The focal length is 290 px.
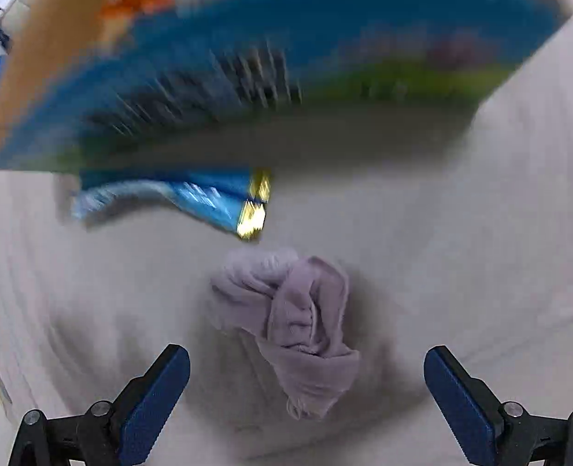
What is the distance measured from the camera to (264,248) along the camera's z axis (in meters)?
0.15

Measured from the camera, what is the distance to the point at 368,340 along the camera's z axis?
13.3 centimetres

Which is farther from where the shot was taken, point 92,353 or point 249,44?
point 92,353

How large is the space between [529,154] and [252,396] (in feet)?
0.72

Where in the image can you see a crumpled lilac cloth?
(296,317)

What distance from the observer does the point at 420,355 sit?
12.6cm

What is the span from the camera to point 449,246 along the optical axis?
123 millimetres

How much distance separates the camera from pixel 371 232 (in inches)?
5.22

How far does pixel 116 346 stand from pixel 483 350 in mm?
244

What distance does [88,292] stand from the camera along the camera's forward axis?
0.18 m

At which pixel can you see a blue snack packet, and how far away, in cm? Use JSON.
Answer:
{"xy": [198, 199], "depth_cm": 15.2}

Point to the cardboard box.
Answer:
[261, 73]

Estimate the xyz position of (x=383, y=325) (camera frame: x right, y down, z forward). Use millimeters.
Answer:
(48, 46, 131)

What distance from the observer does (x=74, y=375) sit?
193 millimetres

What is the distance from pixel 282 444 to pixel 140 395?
120mm

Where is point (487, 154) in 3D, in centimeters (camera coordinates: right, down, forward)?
(10.5, -4.5, 11.9)

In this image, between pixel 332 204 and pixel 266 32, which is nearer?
pixel 266 32

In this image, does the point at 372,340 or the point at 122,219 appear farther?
the point at 122,219

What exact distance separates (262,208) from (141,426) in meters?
0.11

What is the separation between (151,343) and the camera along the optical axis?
16.5cm
